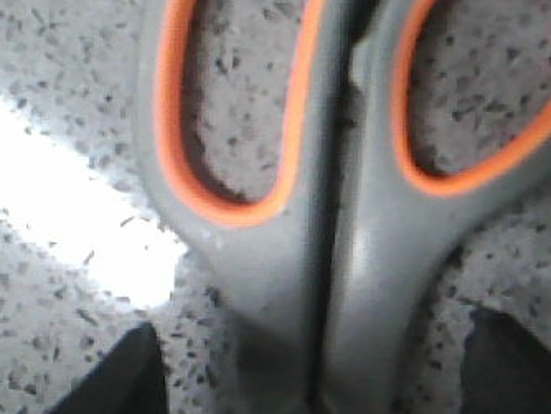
The along-axis distance from the fingertips to the scissors at (x=322, y=281) works out to 0.019 m.
